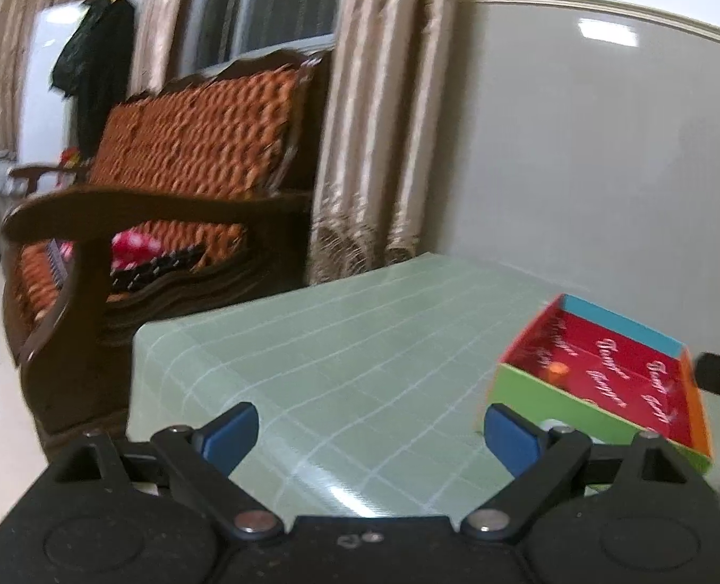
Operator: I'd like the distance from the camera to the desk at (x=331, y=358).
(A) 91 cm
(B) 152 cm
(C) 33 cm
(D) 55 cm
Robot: (C)
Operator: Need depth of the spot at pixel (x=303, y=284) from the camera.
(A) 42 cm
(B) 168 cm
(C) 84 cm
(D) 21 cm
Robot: (C)
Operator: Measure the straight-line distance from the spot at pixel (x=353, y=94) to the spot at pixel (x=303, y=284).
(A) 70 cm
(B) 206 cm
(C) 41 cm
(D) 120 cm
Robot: (C)
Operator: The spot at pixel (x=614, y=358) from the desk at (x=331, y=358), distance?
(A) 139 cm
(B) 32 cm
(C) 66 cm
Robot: (B)
